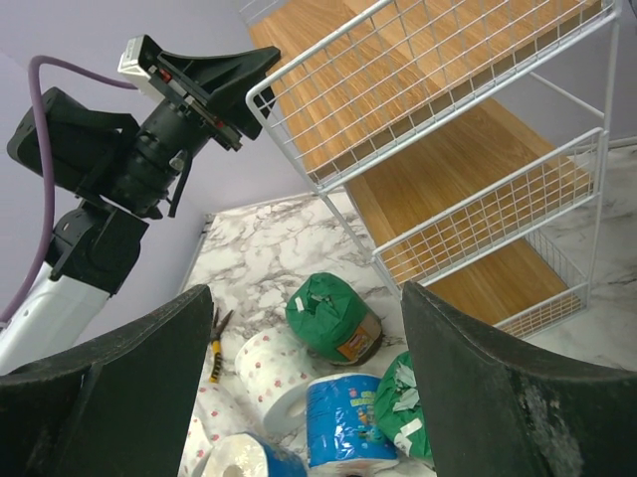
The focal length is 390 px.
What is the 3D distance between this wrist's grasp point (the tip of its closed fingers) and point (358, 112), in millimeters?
149

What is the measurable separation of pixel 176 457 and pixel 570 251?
592mm

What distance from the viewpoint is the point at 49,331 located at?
1.113ft

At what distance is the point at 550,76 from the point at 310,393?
0.561 m

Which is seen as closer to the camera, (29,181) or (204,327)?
(204,327)

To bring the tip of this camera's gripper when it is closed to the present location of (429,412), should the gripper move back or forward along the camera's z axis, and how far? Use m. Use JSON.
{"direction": "back", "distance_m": 0.037}

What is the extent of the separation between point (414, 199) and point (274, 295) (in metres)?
0.442

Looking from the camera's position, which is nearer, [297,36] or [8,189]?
[297,36]

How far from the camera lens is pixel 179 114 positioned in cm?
35.6

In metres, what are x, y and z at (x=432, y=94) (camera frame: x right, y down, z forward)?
(0.066, -0.086, 0.230)

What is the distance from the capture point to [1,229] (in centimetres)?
67.5

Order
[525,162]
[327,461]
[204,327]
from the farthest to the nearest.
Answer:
[327,461], [525,162], [204,327]

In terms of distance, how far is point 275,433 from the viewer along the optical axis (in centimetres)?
56.7

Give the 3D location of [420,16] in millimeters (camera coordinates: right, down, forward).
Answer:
(73, -166, 286)

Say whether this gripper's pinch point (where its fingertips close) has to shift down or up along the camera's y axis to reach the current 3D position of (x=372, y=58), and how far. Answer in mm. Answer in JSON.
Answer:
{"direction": "up", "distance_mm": 153}

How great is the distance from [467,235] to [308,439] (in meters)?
0.330

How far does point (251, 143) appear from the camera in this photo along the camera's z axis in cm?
81.2

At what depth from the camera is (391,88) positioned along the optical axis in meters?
0.253

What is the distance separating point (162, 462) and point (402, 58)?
26.6 centimetres

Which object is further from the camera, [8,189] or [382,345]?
[8,189]

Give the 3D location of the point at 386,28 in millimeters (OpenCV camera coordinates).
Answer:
(50, -164, 299)

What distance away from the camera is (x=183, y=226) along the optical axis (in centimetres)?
101.9

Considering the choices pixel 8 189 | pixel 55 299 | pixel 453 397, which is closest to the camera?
pixel 453 397

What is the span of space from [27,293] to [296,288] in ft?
1.536

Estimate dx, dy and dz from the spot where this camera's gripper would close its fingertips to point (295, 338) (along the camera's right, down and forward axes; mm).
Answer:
(-35, 133, 462)

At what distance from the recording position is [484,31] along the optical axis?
0.234m

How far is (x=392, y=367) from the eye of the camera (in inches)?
17.90
